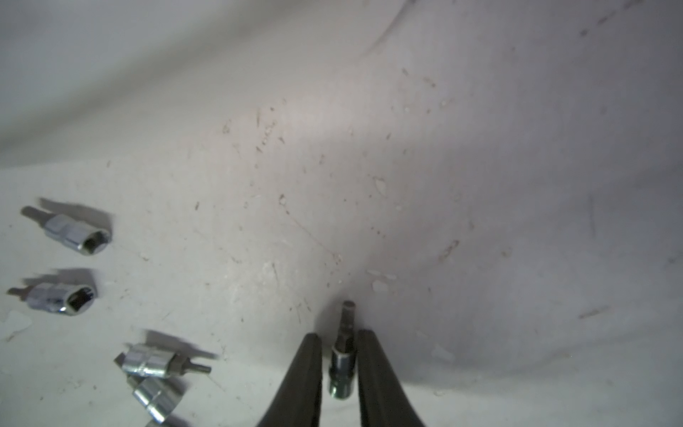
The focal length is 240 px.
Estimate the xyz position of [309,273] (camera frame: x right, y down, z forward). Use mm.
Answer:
(-11, 24, 95)

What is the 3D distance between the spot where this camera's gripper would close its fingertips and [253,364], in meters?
0.041

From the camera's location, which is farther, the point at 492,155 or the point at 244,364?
the point at 244,364

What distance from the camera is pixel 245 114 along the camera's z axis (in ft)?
0.275

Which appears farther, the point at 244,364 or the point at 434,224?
the point at 244,364

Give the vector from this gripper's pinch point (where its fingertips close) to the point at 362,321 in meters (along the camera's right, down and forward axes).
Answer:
(0.009, -0.008, 0.001)

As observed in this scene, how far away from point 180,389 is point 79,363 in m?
0.052

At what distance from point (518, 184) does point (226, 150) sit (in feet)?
0.336

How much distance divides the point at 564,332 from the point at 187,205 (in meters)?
0.149

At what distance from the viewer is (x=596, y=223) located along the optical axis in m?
0.080

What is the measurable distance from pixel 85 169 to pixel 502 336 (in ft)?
0.570

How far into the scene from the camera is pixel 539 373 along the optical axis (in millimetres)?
93

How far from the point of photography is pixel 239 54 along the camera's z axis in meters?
0.078

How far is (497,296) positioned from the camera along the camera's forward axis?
0.089 metres

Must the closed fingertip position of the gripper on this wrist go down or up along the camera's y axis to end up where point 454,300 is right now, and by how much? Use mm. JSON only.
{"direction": "up", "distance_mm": 18}

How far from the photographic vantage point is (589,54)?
0.072 meters

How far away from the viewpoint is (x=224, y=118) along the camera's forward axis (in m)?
0.085

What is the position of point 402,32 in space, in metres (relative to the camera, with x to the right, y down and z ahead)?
(0.020, -0.051, 0.075)

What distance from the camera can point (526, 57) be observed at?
7.4 centimetres

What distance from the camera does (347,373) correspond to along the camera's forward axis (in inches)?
3.67

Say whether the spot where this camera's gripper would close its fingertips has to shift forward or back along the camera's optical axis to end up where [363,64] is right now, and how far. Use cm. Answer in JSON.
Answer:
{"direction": "back", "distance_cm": 1.7}

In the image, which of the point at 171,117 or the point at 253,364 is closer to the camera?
the point at 171,117

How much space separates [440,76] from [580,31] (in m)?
0.041

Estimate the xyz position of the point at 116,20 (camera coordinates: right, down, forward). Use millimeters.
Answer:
(-73, -58, 79)

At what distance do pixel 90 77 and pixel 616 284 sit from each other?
7.72 inches
